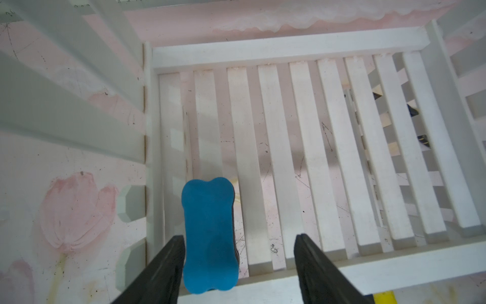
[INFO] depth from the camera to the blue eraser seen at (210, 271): 11.5 cm
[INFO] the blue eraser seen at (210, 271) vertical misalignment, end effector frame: 3.4 cm down
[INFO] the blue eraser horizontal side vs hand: left
